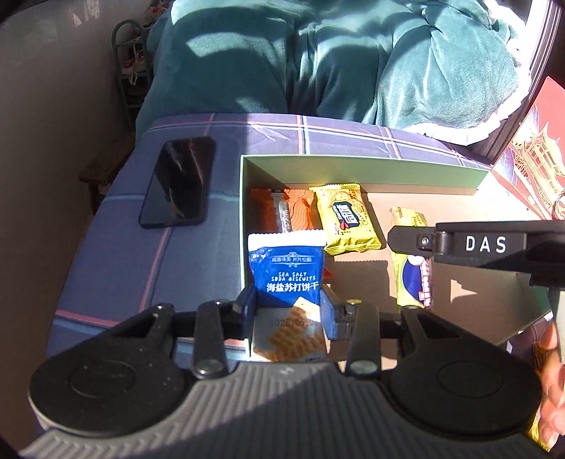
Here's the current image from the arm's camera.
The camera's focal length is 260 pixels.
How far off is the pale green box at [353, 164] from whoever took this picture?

It's about 0.291 m away.

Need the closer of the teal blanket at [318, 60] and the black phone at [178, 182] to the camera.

The black phone, by the look of it.

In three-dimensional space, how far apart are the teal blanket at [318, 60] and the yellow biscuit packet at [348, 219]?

Estimated: 0.388 m.

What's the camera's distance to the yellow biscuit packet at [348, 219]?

I'd say 0.271 m.

